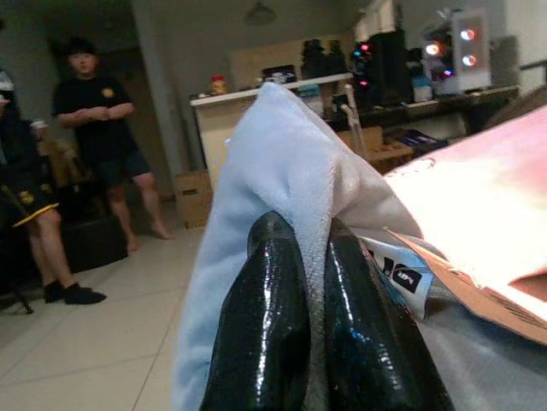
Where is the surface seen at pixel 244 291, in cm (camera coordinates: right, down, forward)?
(-0.5, 1.7, 6.4)

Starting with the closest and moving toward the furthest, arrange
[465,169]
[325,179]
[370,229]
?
[325,179] < [370,229] < [465,169]

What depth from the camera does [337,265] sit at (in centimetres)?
6.8

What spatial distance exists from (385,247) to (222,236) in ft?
0.176

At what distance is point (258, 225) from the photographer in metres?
0.084

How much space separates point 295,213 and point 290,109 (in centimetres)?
6.8

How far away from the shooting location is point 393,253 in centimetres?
10.2

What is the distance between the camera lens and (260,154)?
0.118 m

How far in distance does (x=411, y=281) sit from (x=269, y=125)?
7.4 cm

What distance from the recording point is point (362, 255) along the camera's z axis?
70mm

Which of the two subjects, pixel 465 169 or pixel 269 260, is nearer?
pixel 269 260

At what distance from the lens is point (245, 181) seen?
0.366 ft

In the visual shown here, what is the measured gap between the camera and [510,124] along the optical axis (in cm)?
48.8

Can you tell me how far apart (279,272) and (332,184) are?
3.4cm

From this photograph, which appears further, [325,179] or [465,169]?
[465,169]

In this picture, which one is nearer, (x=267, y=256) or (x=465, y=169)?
(x=267, y=256)

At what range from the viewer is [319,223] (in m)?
0.077

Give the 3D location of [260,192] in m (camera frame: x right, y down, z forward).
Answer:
(-0.003, -0.003, 0.102)

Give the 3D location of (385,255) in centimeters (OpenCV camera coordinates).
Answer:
(3.4, 1.6, 10.4)

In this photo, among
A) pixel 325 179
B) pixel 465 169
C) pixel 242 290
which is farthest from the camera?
pixel 465 169

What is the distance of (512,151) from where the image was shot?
0.430 metres
